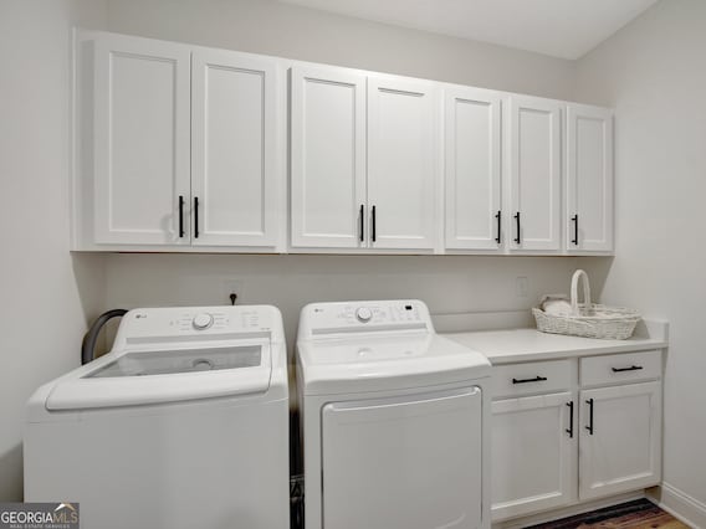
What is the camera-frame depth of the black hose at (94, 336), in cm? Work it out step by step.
Edge pixels: (122, 308), (81, 364)
Actual span parallel to the image plane: about 28.2 cm
Apparent span = sqrt((122 - 81)^2 + (364 - 308)^2) = 69 px
Focal length: about 360 px
Depth = focal length * actual span / apparent span = 360 * 28.2 / 69 = 147.1 cm
